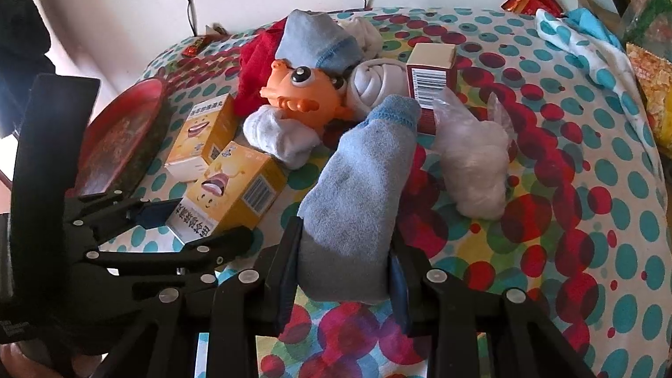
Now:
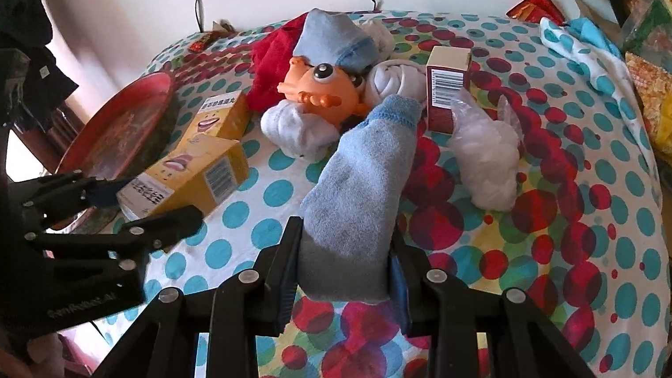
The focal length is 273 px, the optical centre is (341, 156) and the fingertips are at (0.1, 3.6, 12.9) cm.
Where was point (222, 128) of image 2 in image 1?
[213, 131]
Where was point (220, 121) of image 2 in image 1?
[210, 125]
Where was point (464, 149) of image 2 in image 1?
[448, 152]
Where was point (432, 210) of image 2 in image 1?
[414, 218]
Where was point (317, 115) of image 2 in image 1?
[296, 120]
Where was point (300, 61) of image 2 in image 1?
[282, 64]
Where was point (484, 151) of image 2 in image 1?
[469, 155]
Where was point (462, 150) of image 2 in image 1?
[446, 154]
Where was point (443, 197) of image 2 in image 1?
[426, 204]
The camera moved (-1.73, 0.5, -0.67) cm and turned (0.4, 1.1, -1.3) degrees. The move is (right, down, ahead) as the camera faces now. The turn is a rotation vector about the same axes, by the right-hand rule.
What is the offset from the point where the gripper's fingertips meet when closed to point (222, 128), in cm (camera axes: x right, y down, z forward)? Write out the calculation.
Same point in image 1: (213, 131)
Lens distortion: too large to triangulate
Estimated depth: about 22.4 cm
Right of the camera: about -10.5 cm
Down from the camera: about -2.4 cm
Offset = (right, down, depth) - fingertips = (-10.5, -2.4, 22.4) - (0.1, 3.6, 12.9) = (-10.6, -6.0, 9.5) cm
Would the fingertips close on that exact spot? no
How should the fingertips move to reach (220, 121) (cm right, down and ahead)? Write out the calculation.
Same point in image 1: (210, 125)
Lens distortion: too large to triangulate
Estimated depth: about 22.9 cm
Right of the camera: about -11.1 cm
Down from the camera: about -3.1 cm
Offset = (right, down, depth) - fingertips = (-11.1, -3.1, 22.9) - (0.1, 3.6, 12.9) = (-11.2, -6.7, 10.0) cm
Would the fingertips close on that exact spot? no
